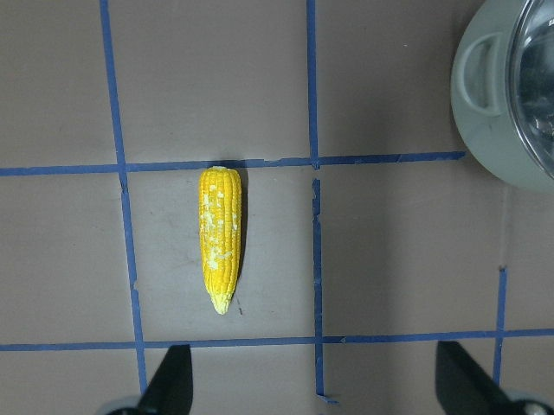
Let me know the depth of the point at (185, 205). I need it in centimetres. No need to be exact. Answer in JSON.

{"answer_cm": 50}

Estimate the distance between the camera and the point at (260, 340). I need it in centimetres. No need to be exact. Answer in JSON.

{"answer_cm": 54}

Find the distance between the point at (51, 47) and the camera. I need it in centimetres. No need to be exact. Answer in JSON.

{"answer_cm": 47}

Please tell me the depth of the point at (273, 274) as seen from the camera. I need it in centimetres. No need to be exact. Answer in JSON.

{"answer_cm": 52}

